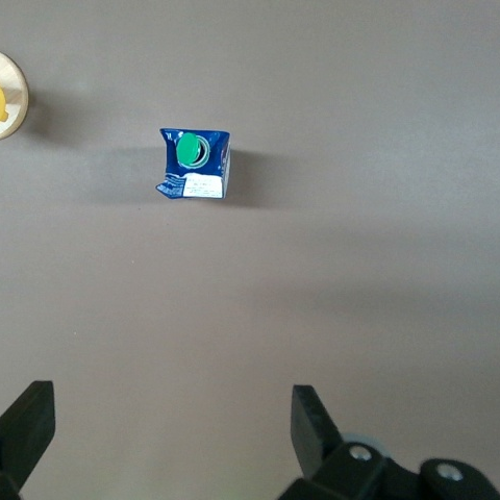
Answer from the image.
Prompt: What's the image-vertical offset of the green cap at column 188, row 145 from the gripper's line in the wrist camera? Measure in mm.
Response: up: 148 mm

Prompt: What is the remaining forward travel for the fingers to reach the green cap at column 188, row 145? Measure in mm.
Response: roughly 243 mm

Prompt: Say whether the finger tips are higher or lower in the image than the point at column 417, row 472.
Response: higher

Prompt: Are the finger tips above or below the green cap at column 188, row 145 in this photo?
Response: below

